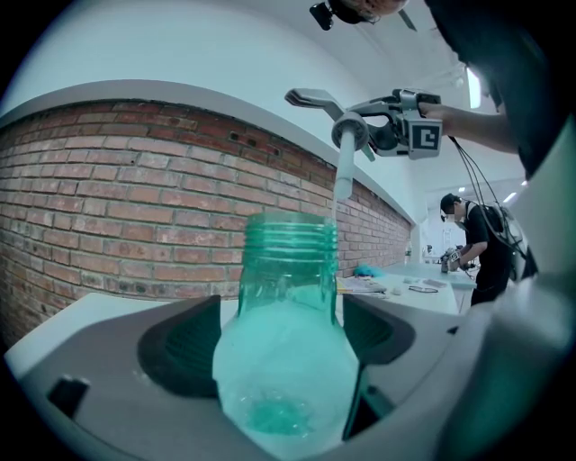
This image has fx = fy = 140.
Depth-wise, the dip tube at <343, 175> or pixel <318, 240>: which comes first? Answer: pixel <318, 240>
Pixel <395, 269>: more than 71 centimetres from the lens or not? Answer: yes
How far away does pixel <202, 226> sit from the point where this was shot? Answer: roughly 40.3 centimetres
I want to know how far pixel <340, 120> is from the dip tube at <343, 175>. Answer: roughly 11.7 centimetres
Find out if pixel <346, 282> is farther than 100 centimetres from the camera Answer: no
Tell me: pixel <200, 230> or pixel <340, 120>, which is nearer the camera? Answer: pixel <340, 120>
